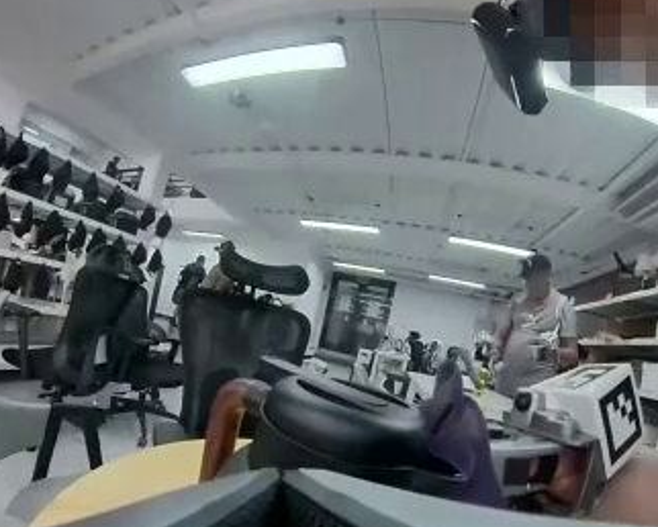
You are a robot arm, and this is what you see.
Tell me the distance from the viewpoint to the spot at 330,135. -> roughly 3.29 metres
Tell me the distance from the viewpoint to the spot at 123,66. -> roughly 2.28 metres
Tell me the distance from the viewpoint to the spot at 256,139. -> roughly 3.53 metres
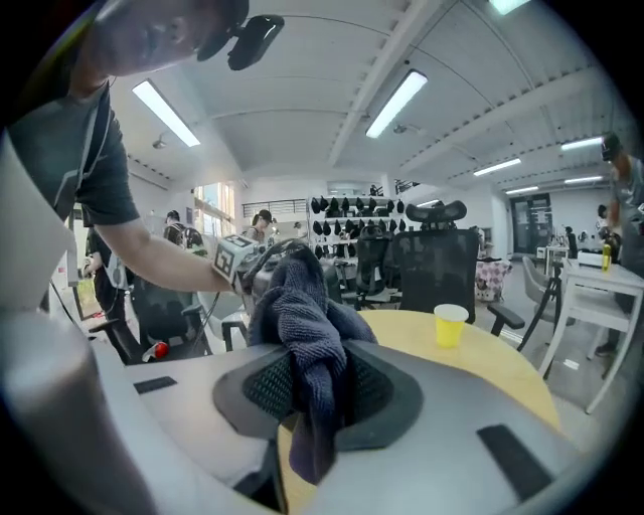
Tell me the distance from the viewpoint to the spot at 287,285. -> roughly 0.08 metres
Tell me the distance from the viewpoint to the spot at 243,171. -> roughly 2.78 metres
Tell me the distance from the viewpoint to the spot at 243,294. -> roughly 0.27 metres
